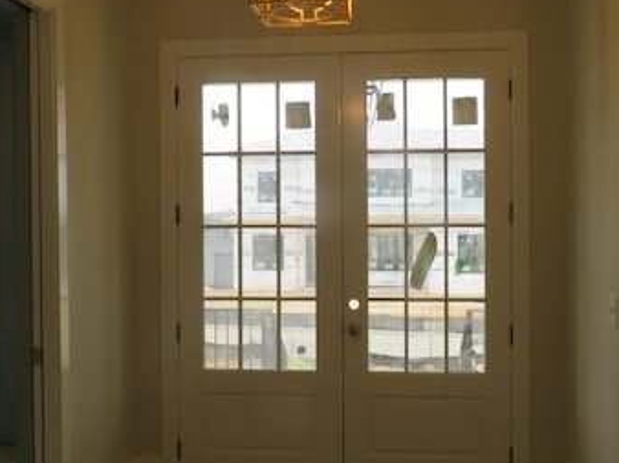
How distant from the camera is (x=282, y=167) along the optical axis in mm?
3948

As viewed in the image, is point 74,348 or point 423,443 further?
point 423,443

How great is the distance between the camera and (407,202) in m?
3.87

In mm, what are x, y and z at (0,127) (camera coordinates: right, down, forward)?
(-2046, -692, 5080)

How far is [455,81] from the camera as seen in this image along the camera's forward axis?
3.85 metres

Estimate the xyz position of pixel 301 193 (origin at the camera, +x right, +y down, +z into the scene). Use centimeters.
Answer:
(-4, -20, 394)

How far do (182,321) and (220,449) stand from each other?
0.71 metres

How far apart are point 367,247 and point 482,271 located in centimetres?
60

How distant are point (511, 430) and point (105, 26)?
285cm

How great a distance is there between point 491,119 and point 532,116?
202 mm

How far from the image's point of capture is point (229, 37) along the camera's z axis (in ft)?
13.1

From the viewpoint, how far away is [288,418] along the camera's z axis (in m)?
3.95

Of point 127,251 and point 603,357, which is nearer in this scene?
point 603,357

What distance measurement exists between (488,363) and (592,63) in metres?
1.55

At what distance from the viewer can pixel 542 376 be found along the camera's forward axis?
378 cm

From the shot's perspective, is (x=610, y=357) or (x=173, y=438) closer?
(x=610, y=357)

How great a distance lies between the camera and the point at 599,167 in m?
3.09

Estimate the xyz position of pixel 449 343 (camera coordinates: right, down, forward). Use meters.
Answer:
(0.72, 0.57, 3.85)

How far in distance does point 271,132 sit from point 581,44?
158cm

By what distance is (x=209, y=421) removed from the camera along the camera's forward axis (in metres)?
4.00

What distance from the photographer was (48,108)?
3110mm
